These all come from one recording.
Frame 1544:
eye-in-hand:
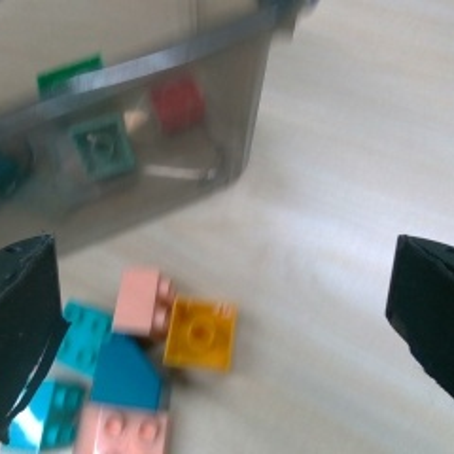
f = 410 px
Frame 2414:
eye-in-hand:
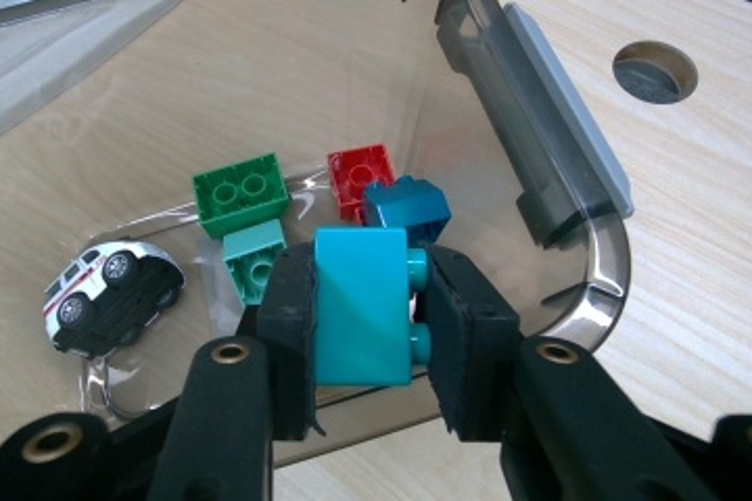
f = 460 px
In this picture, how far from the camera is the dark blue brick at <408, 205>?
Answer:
20.3 cm
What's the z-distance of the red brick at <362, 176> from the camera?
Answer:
24.2 cm
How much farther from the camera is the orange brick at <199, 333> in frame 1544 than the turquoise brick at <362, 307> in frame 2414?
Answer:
11.2 cm
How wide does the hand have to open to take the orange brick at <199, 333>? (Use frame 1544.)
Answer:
3.2 cm
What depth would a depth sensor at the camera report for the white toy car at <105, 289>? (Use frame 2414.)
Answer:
20.8 cm
